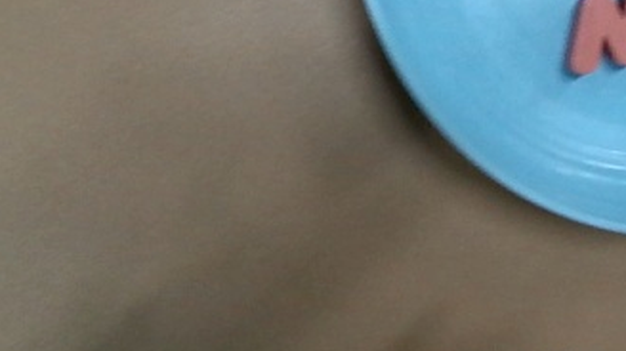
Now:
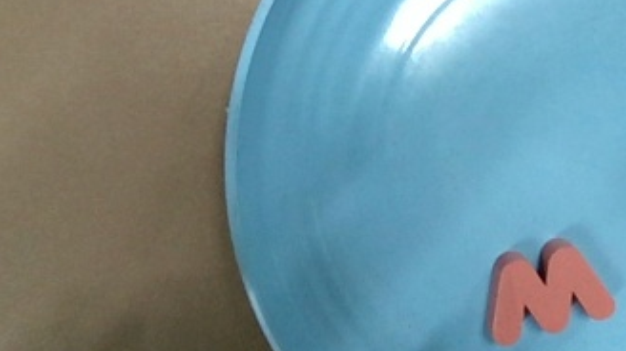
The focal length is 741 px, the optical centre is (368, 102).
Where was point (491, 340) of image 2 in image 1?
[571, 72]
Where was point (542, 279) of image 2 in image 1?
[622, 12]
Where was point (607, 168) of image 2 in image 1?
out of view
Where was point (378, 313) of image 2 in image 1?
[468, 42]
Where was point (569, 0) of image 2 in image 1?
out of view
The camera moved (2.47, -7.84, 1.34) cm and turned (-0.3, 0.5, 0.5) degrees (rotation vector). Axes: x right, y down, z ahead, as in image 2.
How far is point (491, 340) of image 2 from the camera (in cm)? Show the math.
Match in image 1: (571, 72)
Lens distortion: small
Corrected for the turn = (571, 72) rotated by (0.3, -0.5, -0.5) degrees = (564, 66)
Disparity in y = 66 - 340 = -274 px
Pixels from centre = 66 - 102 = -36 px
Depth = (focal length * move down - pixels from centre * move ahead) / disparity = (741 * (-7.84) - (-36) * 1.34) / (-274) = (-5809.44 - (-48.24)) / (-274) = -5761.2 / (-274) = 21.0 cm
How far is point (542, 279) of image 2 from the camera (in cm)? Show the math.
Match in image 1: (622, 12)
Lens distortion: small
Corrected for the turn = (622, 12) rotated by (0.3, -0.5, -0.5) degrees = (614, 6)
Disparity in y = 6 - 279 = -273 px
Pixels from centre = 6 - 102 = -96 px
Depth = (focal length * move down - pixels from centre * move ahead) / disparity = (741 * (-7.84) - (-96) * 1.34) / (-273) = (-5809.44 - (-128.64)) / (-273) = -5680.8 / (-273) = 20.8 cm
